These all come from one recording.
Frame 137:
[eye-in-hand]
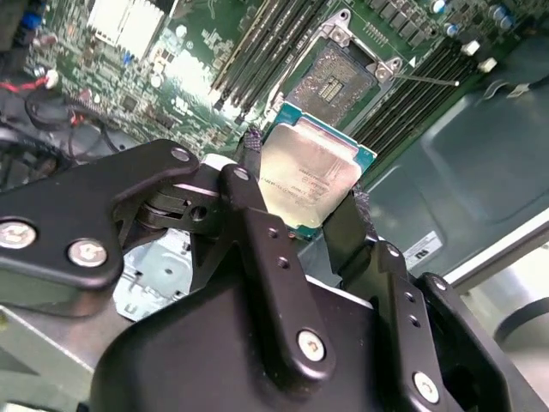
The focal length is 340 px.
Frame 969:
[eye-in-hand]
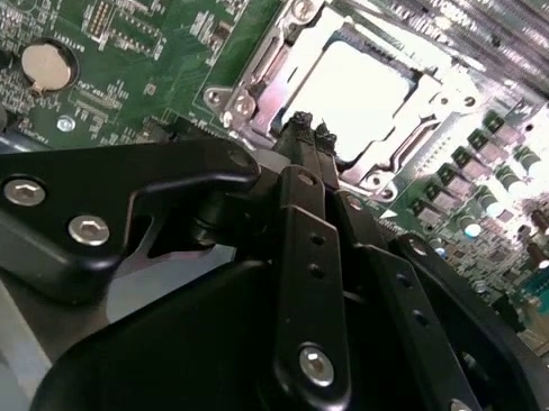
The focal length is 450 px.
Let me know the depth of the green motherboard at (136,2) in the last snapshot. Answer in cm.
16.9cm.

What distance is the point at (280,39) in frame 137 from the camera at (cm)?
25.7cm.

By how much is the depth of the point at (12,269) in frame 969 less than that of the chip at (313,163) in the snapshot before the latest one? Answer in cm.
7.2cm.

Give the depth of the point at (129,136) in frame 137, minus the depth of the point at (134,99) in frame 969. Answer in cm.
13.3cm.

